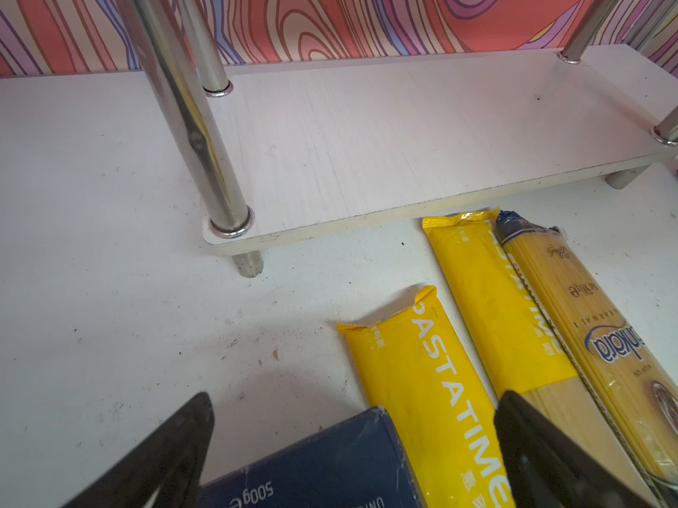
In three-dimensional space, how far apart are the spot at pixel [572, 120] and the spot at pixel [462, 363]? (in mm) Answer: 286
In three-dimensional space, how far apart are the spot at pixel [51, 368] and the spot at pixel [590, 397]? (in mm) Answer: 390
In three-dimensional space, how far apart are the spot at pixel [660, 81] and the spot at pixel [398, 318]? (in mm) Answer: 715
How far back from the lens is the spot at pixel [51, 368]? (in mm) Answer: 219
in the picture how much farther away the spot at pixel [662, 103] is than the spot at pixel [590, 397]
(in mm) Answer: 259
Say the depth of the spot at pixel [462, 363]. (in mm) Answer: 210
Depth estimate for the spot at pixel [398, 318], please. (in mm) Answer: 222
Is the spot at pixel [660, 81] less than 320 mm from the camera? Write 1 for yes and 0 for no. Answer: 0
